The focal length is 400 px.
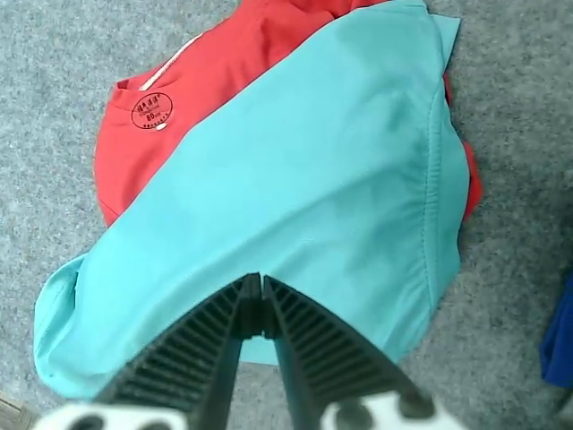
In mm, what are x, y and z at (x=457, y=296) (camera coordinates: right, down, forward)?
(111, 51, 261)

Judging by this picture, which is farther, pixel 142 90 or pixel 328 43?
pixel 142 90

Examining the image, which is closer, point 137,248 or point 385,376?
point 385,376

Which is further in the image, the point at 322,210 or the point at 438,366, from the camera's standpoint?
the point at 438,366

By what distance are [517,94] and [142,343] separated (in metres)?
0.269

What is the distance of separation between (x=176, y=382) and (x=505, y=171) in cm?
24.5

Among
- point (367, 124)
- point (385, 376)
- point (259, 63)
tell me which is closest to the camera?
point (385, 376)

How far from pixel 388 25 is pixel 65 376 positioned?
0.283 metres

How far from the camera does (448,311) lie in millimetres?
261

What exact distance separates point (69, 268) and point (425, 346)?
24.8cm

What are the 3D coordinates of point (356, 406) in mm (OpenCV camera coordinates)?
(13, 35, 75)

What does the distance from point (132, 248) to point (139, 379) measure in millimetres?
176

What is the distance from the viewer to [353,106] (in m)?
0.214

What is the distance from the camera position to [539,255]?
254 millimetres

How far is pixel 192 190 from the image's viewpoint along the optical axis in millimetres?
234

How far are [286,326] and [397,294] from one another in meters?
0.131

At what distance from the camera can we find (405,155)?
0.211m

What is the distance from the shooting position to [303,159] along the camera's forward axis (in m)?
0.218

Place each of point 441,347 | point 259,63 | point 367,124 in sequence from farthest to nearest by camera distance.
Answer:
point 441,347 → point 259,63 → point 367,124

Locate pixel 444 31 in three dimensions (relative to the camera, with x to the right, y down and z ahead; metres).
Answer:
(0.097, -0.112, 0.247)

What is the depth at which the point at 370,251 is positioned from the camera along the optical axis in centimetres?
21.4

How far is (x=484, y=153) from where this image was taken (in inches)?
10.18

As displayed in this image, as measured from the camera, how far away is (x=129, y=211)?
0.257 m
